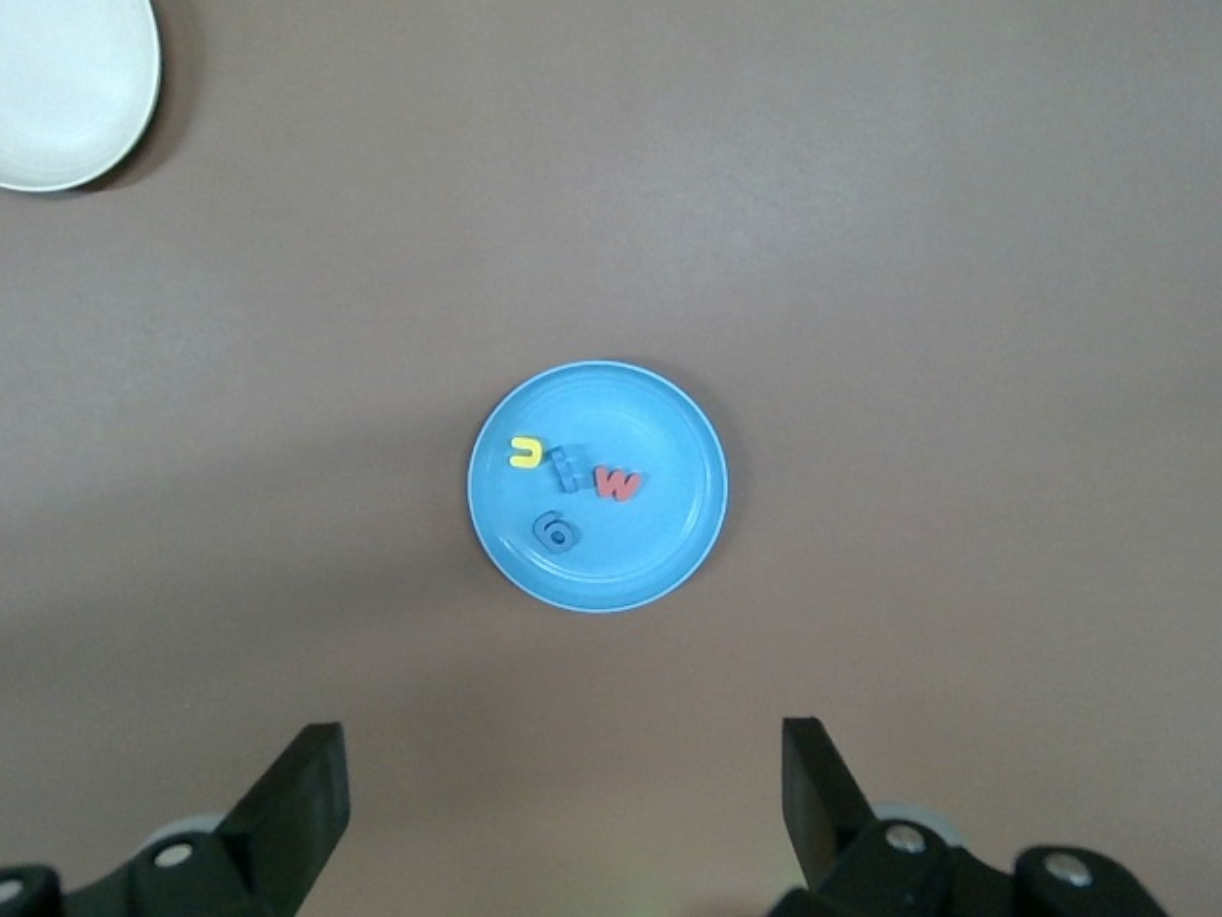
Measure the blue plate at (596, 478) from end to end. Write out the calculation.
Physical span ≈ 19.7 cm
Edge pixels: (468, 487), (726, 487)
Span in the image = 726 - 468 = 258 px
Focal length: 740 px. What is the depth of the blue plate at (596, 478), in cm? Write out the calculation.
Depth = focal length * physical span / span in the image = 740 * 19.7 / 258 = 56.5 cm
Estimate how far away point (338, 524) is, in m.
0.596
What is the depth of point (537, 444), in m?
0.570
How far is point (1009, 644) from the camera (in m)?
0.615
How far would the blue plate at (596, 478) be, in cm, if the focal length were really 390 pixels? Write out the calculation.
Depth = focal length * physical span / span in the image = 390 * 19.7 / 258 = 29.8 cm
